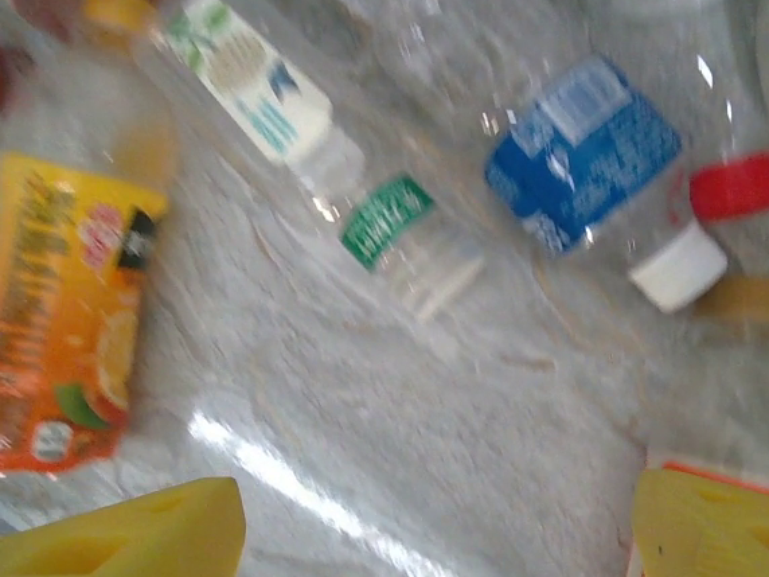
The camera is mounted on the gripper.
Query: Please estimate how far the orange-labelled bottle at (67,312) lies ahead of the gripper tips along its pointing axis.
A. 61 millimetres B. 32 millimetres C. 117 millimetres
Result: C
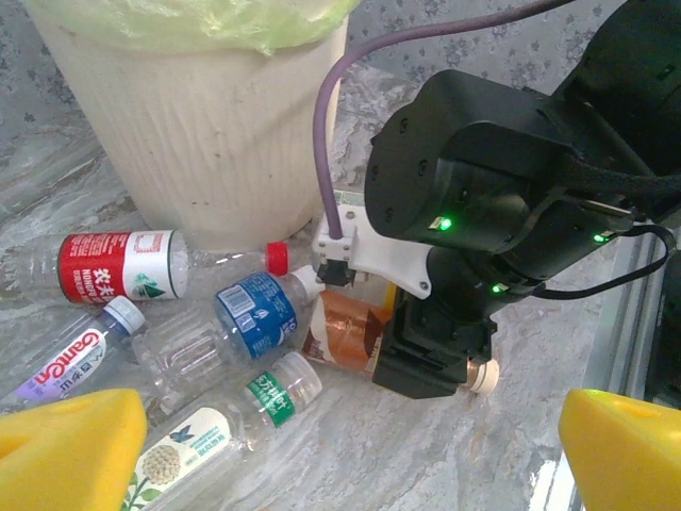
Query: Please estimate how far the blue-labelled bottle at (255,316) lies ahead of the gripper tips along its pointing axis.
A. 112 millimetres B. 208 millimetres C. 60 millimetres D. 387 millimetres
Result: B
